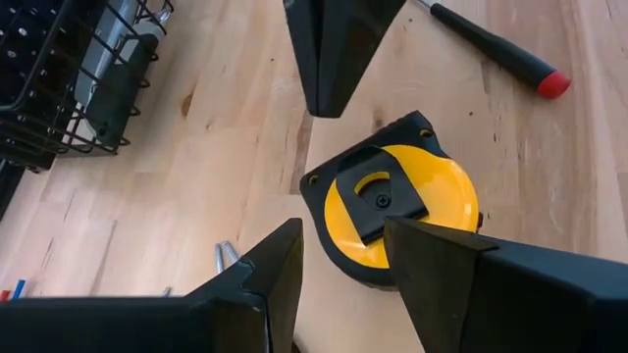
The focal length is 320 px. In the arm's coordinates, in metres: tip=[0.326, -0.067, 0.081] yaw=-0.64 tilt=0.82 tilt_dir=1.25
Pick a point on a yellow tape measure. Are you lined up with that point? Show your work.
Yellow tape measure: pixel (392, 201)
Spot straight below the gripper: (366, 255)
Offset right in the image ≈ 0.015 m
Offset up in the image ≈ 0.022 m
Image right, in the arm's axes = (cos(yaw), sin(yaw)) = (cos(-0.64), sin(-0.64)) = (0.802, -0.597)
Image up, in the arm's axes = (-sin(yaw), cos(yaw)) = (0.597, 0.802)
Move = offset right × image right + offset up × image up = 0.015 × (0.802, -0.597) + 0.022 × (0.597, 0.802) = (0.025, 0.009) m
Goal = tip + move = (0.326, -0.067) + (0.025, 0.009) = (0.351, -0.058) m
Distance to move = √(0.025² + 0.009²) = 0.027 m
Lined up (within 0.02 m)? 0.027 ≥ 0.02, so no
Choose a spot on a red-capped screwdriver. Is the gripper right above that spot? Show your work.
Red-capped screwdriver: pixel (496, 49)
Spot straight below the gripper: (366, 255)
Offset right in the image ≈ 0.086 m
Offset up in the image ≈ 0.132 m
Image right, in the arm's axes = (cos(yaw), sin(yaw)) = (cos(-0.64), sin(-0.64)) = (0.802, -0.597)
Image up, in the arm's axes = (-sin(yaw), cos(yaw)) = (0.597, 0.802)
Move = offset right × image right + offset up × image up = 0.086 × (0.802, -0.597) + 0.132 × (0.597, 0.802) = (0.148, 0.055) m
Goal = tip + move = (0.326, -0.067) + (0.148, 0.055) = (0.474, -0.012) m
Distance to move = √(0.148² + 0.055²) = 0.158 m
Lined up (within 0.02 m)? 0.158 ≥ 0.02, so no
